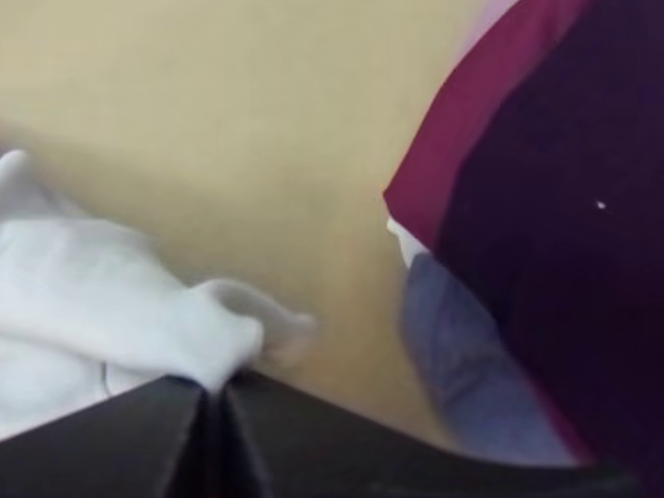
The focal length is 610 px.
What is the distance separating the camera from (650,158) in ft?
0.594

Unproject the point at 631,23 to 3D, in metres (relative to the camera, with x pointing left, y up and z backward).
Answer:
(-0.114, 0.079, -0.194)

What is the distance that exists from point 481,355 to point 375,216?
0.107m

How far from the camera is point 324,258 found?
1.139 ft

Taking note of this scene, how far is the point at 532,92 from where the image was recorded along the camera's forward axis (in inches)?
8.27

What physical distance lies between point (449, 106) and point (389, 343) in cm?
13.4

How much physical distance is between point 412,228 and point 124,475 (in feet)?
0.782

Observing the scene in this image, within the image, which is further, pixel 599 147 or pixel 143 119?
pixel 143 119

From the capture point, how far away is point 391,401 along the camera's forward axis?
318 millimetres

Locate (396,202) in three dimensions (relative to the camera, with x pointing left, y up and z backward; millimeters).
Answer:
(-31, 22, -287)

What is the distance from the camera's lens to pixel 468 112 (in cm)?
24.8

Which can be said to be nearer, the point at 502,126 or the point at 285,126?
the point at 502,126

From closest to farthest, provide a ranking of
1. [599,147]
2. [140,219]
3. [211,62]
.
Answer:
[599,147]
[140,219]
[211,62]

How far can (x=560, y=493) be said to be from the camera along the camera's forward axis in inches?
1.67

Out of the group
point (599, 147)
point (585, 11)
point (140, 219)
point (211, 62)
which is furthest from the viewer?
point (211, 62)

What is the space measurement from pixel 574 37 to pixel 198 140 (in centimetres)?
24.7

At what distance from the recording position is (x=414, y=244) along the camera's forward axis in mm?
328

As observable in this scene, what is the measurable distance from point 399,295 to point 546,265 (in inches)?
5.75

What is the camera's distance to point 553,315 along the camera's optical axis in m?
0.196

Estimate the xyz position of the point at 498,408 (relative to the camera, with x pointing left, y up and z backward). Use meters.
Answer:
(-0.083, -0.077, -0.282)

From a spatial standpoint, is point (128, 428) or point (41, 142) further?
point (41, 142)

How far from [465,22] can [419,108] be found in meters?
0.083

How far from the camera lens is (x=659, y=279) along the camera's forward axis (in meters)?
0.177
